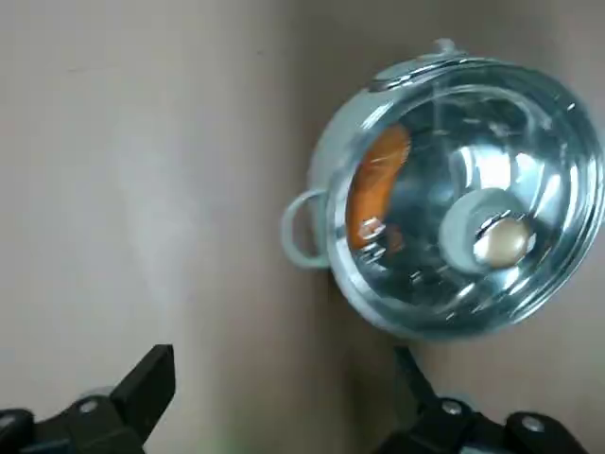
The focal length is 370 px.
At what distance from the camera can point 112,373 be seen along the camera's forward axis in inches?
18.94

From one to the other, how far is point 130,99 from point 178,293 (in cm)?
22.8

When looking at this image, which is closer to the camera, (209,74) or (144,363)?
(144,363)

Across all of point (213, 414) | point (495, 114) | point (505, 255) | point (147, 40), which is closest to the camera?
point (505, 255)

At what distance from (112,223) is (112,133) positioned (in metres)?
0.10

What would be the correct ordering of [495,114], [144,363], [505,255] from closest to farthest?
[144,363]
[505,255]
[495,114]

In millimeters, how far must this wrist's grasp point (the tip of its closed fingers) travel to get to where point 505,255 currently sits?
185

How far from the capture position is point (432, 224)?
0.40 metres

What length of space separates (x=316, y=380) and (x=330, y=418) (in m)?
0.07

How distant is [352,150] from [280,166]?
146 millimetres

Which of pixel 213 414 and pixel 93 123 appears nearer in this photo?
pixel 93 123

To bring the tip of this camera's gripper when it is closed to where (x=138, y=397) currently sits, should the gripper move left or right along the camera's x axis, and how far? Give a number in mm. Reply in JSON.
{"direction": "left", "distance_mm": 42}

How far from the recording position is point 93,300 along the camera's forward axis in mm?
446

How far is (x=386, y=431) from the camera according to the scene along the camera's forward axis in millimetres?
553

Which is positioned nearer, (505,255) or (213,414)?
(505,255)

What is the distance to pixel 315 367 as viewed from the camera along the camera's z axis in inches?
19.91

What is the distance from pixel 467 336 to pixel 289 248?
184mm

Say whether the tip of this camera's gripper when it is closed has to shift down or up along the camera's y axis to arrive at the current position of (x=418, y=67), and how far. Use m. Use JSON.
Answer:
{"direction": "up", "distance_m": 0.181}

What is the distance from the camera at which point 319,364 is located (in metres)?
0.51

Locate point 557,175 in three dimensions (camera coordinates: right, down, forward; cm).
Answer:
(22.5, -5.1, 32.3)

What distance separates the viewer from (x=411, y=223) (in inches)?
15.44

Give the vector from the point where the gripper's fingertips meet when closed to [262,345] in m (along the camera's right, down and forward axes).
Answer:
(-0.047, 0.100, 0.331)

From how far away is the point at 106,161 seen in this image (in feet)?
1.30

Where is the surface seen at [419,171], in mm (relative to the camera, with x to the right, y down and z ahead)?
(119, -63, 379)

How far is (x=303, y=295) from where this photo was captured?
0.47 m

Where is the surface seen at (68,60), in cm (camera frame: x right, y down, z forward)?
(-23.5, -17.2, 36.3)

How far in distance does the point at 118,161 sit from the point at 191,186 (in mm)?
81
